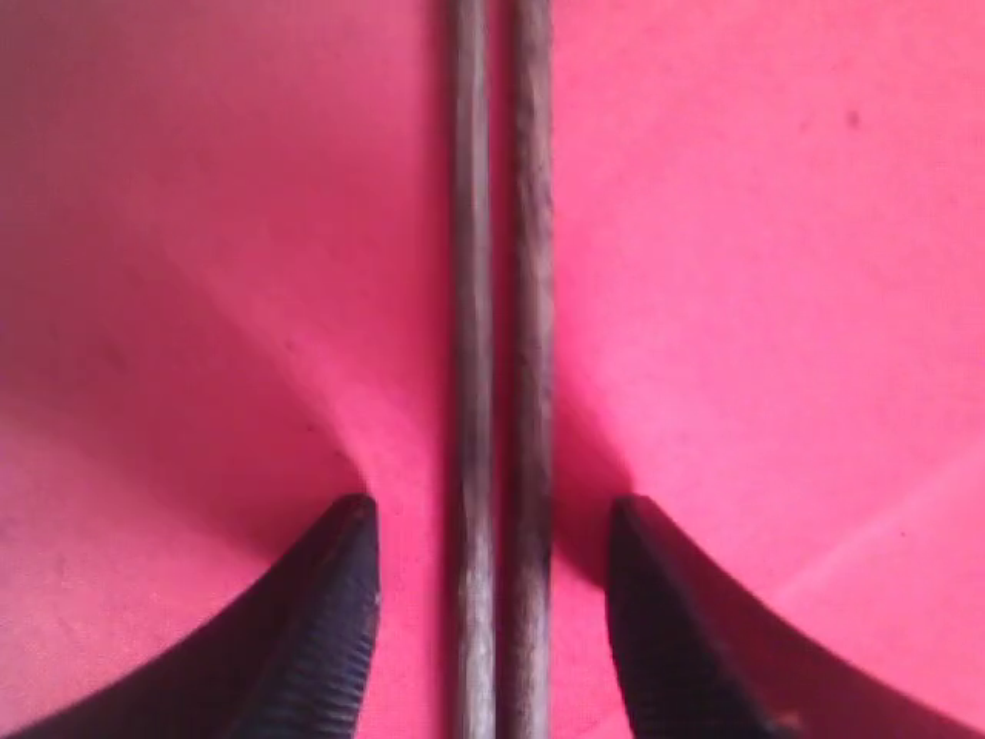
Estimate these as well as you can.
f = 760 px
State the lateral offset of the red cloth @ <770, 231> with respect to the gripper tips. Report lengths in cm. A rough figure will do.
It comes to 5cm right.
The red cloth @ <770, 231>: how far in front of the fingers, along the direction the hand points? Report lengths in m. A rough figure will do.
Around 0.02m to go.
